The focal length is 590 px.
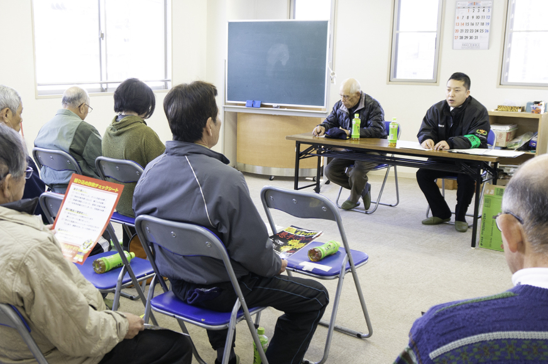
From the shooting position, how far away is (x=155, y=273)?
7.47ft

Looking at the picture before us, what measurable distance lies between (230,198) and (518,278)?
3.85 feet

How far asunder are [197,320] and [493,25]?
5729 mm

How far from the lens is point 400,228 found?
4925 millimetres

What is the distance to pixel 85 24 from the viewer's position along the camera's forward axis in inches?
233

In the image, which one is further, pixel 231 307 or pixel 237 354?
pixel 237 354

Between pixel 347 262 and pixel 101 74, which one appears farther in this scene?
pixel 101 74

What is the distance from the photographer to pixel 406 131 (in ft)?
23.5

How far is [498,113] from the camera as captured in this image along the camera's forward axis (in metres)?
6.28

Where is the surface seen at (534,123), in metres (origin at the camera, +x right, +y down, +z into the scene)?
(2.83, -0.63, 6.47)

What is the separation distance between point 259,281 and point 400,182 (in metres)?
5.12

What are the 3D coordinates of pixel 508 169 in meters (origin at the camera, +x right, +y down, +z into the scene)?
(1.80, -0.10, 4.55)

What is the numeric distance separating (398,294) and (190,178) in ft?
6.14

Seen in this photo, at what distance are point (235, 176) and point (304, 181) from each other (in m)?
4.89

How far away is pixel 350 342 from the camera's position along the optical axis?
111 inches

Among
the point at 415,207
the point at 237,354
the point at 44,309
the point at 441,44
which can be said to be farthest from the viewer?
the point at 441,44

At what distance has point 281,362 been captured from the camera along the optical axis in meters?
2.31

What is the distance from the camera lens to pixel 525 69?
655 centimetres

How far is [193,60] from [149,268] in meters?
5.04

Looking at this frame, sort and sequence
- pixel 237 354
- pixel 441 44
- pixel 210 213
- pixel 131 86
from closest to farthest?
pixel 210 213
pixel 237 354
pixel 131 86
pixel 441 44

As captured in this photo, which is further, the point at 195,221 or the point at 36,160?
the point at 36,160

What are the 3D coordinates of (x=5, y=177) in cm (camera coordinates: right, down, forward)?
(-70, -1, 152)

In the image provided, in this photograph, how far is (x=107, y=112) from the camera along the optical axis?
6170 mm
